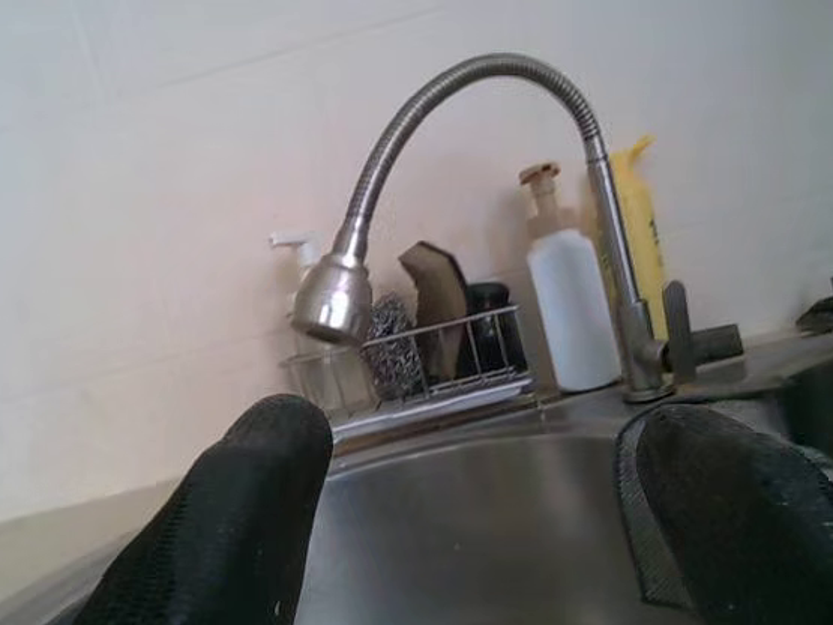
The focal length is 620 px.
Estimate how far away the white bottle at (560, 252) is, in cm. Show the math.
Actual span ≈ 18.9 cm
Edges: (540, 166), (593, 388)
Apparent span = √((593 - 540)² + (388 - 166)²) = 228 px
Depth = focal length · actual span / apparent span = 620 · 18.9 / 228 = 51.4 cm
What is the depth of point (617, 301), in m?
0.47
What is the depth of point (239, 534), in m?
0.06
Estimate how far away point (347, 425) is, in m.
0.49
